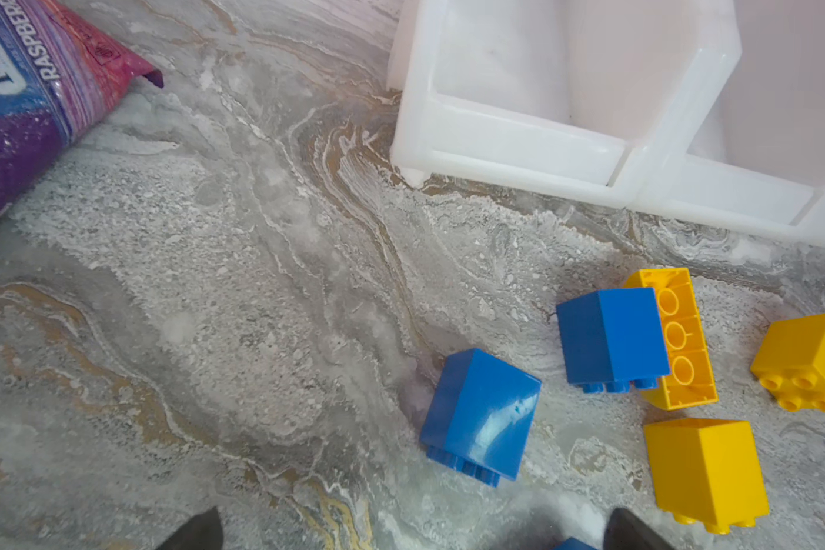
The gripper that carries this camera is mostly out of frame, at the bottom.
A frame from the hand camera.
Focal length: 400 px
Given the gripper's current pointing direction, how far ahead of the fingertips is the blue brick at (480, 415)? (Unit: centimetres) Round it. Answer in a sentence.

Along the tool axis, the blue brick at (480, 415) sits beyond the tool tip by 6 cm.

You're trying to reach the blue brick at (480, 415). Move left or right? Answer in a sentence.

To reach the blue brick at (480, 415), the hand has to go right.

